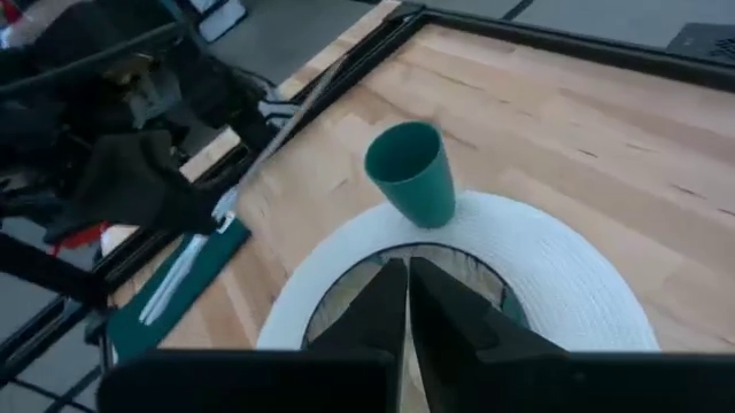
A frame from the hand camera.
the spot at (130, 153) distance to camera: 8 in
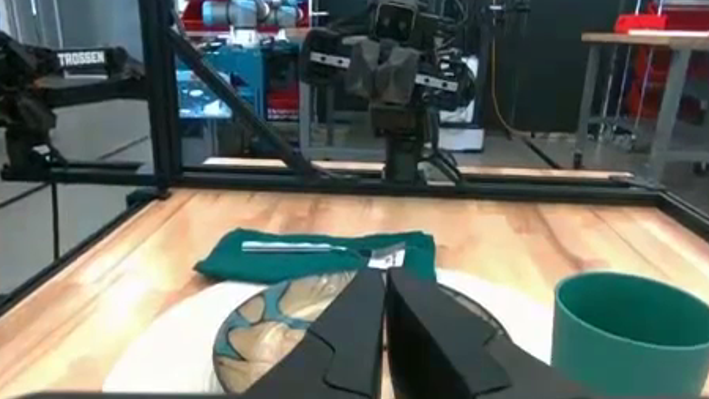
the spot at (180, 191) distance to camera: 30 in
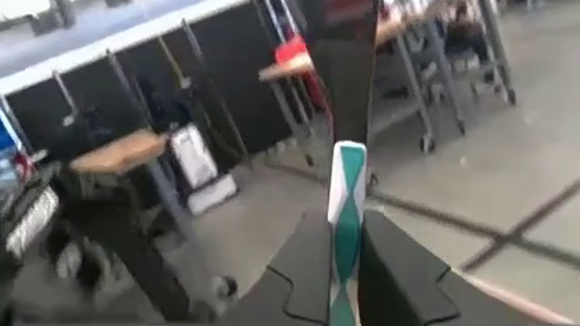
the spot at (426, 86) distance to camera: 147 in
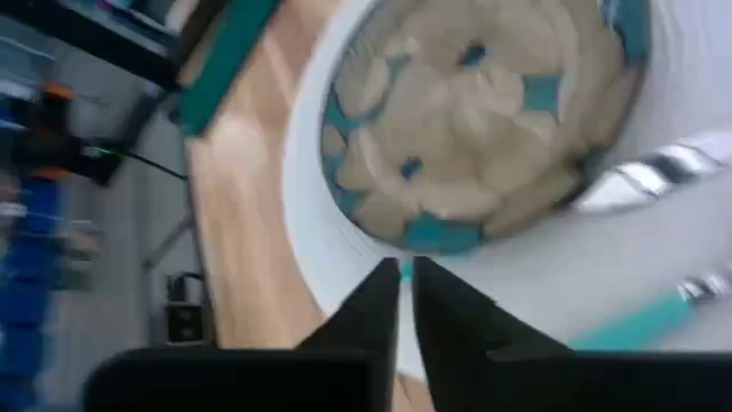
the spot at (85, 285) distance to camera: 122 in
